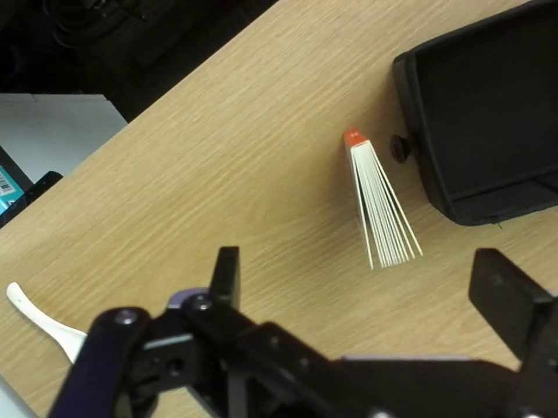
distance camera the box near <429, 168>
A. 7 in
B. 12 in
Answer: B
what is distance of the book near <381, 202> to the camera
A. 7 in
B. 4 in
C. 11 in
D. 19 in
Answer: C
Say the depth of the spot at <335, 21>.
A. 14 in
B. 7 in
C. 3 in
D. 28 in
Answer: A
Please tell me the depth of the spot at <505, 354> as seen from the camera.
A. 71 in
B. 33 in
C. 16 in
Answer: C
depth from camera for the spot at <516, 229>
A. 10 in
B. 15 in
C. 22 in
Answer: B
